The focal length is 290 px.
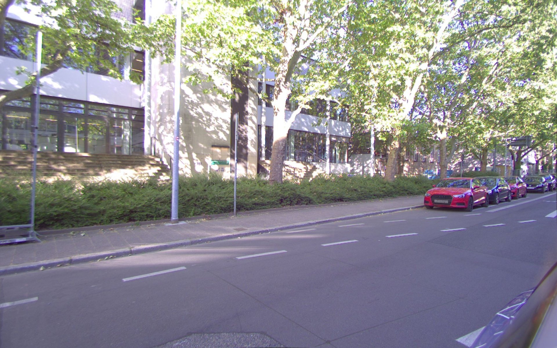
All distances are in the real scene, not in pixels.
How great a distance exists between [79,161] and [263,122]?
39.2 feet

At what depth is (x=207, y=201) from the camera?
914 cm

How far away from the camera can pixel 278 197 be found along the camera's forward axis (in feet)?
35.1

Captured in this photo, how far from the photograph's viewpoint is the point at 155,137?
55.2ft

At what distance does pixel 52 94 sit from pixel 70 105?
2.81 meters

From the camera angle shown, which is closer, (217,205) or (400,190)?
(217,205)

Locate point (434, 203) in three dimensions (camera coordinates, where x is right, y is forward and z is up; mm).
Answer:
(6954, 12519, -1377)

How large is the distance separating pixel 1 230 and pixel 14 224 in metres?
0.62

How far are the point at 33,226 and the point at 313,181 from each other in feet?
33.5

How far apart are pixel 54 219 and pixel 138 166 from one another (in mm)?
8272

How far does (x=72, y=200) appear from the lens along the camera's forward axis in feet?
23.1

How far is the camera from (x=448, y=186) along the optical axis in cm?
1271

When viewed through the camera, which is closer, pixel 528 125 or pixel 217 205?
pixel 217 205

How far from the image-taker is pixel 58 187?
7.38 meters

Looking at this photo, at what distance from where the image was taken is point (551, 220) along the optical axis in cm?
933

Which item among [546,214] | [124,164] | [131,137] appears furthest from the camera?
[131,137]

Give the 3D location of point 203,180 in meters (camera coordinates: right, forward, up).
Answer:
(-2.56, 10.30, -0.32)

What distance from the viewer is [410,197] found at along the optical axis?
648 inches

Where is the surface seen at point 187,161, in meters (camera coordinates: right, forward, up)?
(-5.05, 16.75, 0.50)

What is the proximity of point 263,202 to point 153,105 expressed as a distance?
10754 millimetres

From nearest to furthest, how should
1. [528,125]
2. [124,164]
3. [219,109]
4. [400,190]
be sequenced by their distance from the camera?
[124,164]
[400,190]
[219,109]
[528,125]

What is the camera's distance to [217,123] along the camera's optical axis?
17.9 meters
